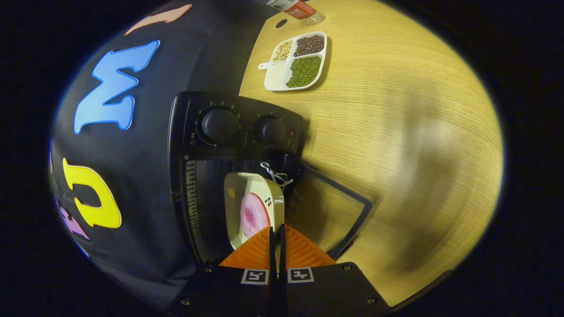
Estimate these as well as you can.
distance from the spot at pixel x=308, y=142 to the spot at pixel x=311, y=87? Use centimeters.
Answer: 10.7cm
Which lies at a shorter distance from the camera: the spot at pixel x=226, y=60 or the spot at pixel x=264, y=168?
Answer: the spot at pixel x=264, y=168
What's the distance between the spot at pixel x=264, y=168 and the spot at pixel x=378, y=185? Use centimeters.
Answer: 15.2cm
What is the depth value of the spot at pixel x=238, y=86? Use centimeters.
Answer: 41.7cm
Which is more close to camera, the spot at pixel x=303, y=236 or the spot at pixel x=308, y=142?
Answer: the spot at pixel x=303, y=236
Of the spot at pixel x=378, y=185 and the spot at pixel x=311, y=87, which has the smaller depth?
Answer: the spot at pixel x=378, y=185
Please determine how far apart the spot at pixel x=226, y=60 and the spot at pixel x=303, y=236 are. Use centimeters.
Answer: 52.5cm
